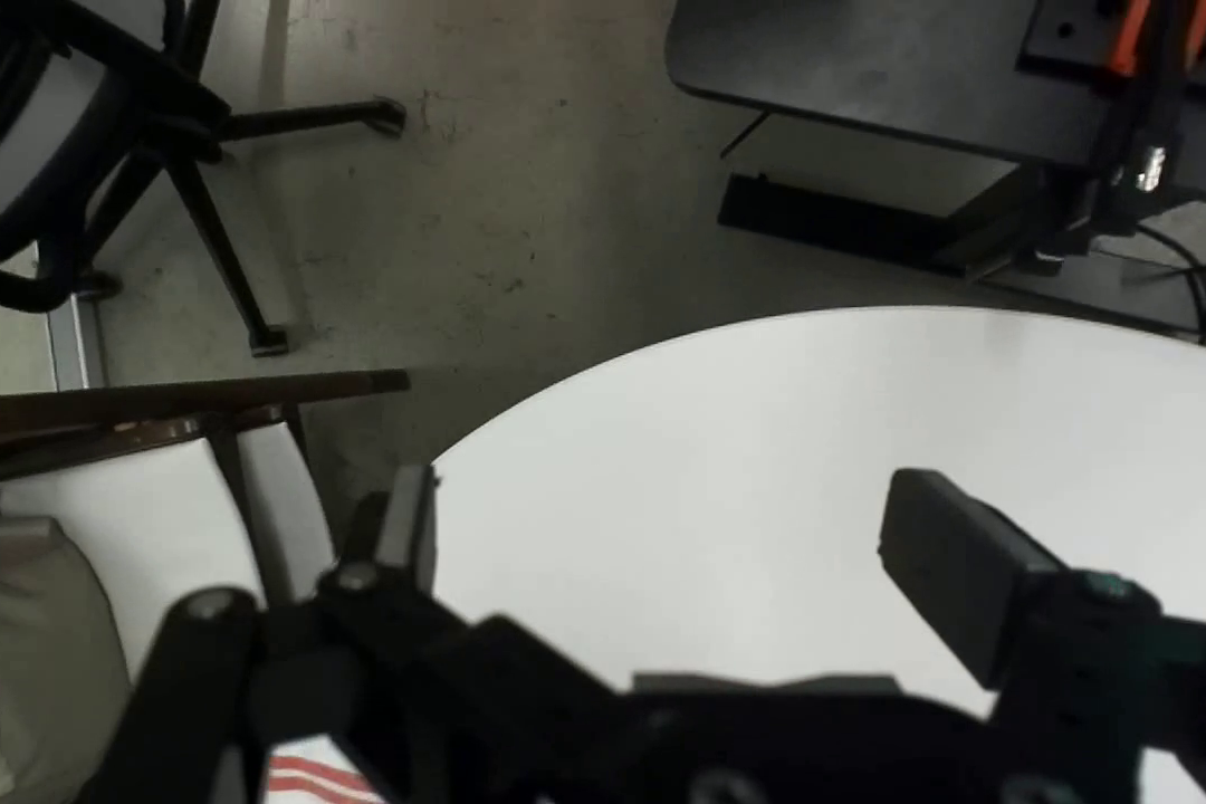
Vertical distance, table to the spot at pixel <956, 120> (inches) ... 3.6
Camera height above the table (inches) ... 20.8
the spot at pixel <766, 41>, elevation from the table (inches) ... 3.6
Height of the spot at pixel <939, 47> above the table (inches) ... 3.6
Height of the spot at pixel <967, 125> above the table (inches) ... 3.6
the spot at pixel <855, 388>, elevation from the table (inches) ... 0.0
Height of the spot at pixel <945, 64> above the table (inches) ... 3.6
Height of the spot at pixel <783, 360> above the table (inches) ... 0.0
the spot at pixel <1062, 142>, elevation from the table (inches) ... 3.6
